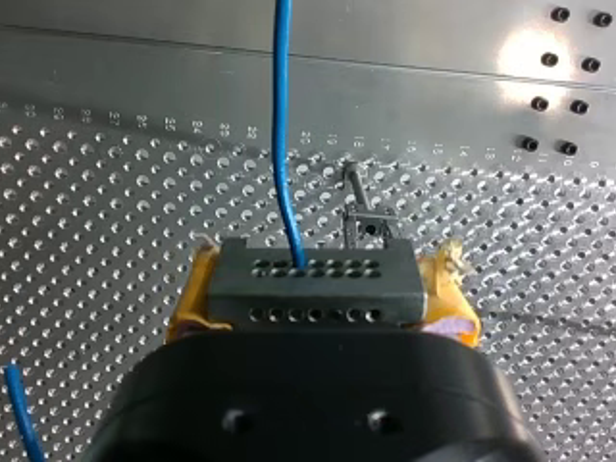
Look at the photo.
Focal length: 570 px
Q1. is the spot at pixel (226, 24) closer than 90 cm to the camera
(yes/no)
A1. yes

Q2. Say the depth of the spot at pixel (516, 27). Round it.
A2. 40 cm

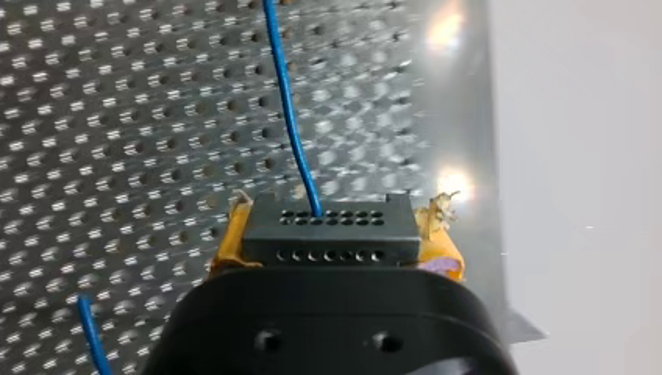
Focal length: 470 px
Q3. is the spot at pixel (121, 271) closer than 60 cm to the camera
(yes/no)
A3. yes

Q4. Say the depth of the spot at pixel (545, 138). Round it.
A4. 32 cm

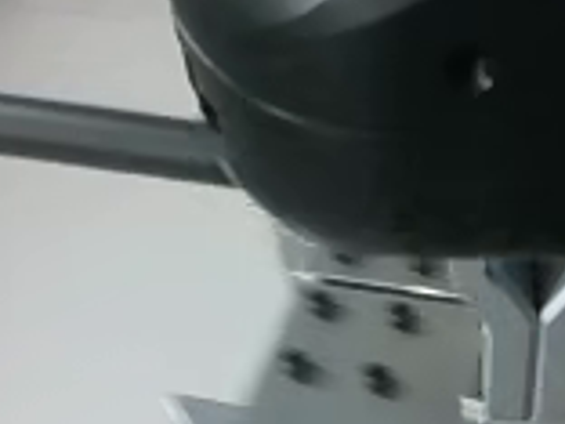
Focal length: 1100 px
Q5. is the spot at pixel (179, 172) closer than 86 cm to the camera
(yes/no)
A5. yes

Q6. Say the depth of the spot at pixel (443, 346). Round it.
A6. 38 cm

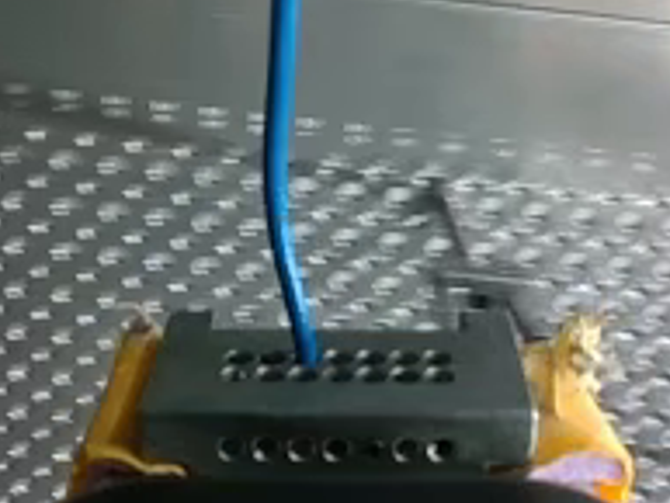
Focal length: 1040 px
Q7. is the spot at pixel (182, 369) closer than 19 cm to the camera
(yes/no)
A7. yes

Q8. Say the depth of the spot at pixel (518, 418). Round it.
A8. 11 cm

